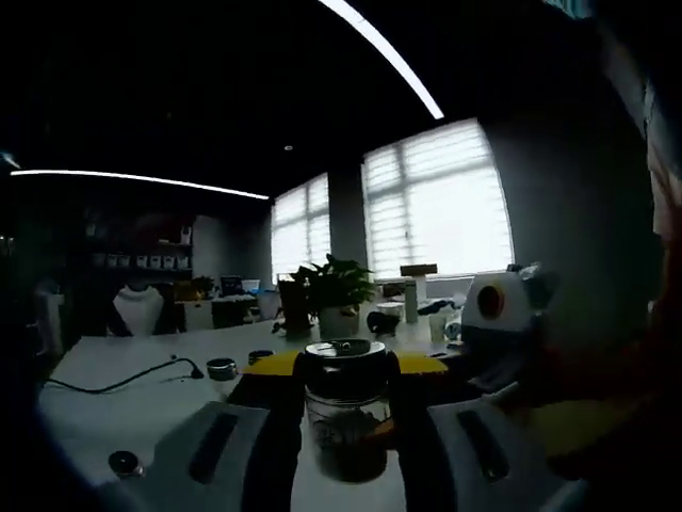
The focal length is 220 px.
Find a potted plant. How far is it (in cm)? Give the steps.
Location: (337, 287)
Endpoints: (326, 263), (357, 329)
Apparent span = √((357 - 326)² + (329 - 263)²) = 73 px
Physical span ≈ 32.6 cm
Distance from the camera = focal length × physical span / apparent span = 220 × 32.6 / 73 = 98.2 cm
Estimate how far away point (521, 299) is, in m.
0.13
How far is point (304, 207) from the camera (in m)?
3.74
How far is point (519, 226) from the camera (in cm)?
159.5
